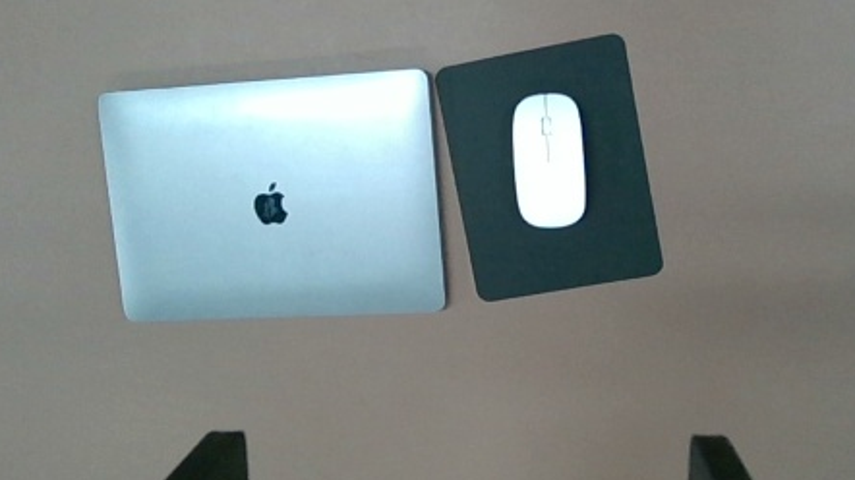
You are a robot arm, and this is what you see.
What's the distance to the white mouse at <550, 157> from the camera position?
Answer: 62.1 cm.
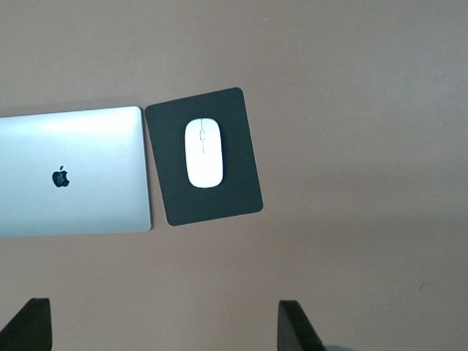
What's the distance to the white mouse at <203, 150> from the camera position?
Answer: 61.8 cm.
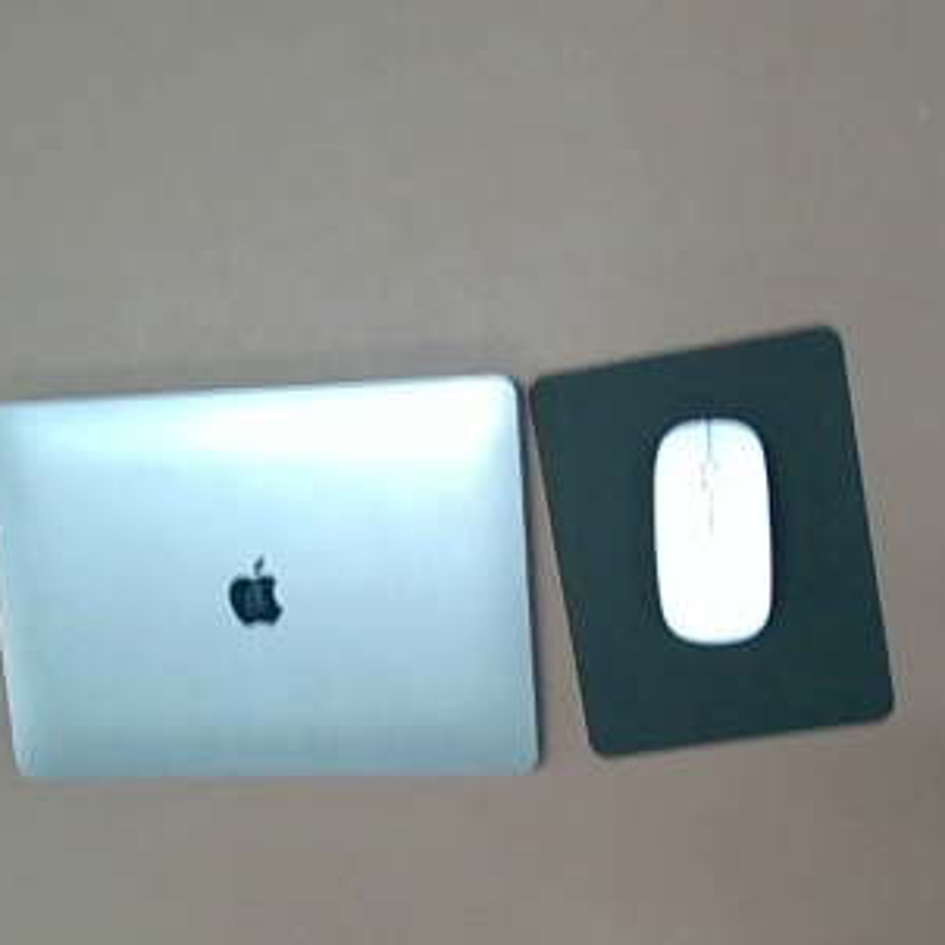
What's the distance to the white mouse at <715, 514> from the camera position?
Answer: 61.1 cm.
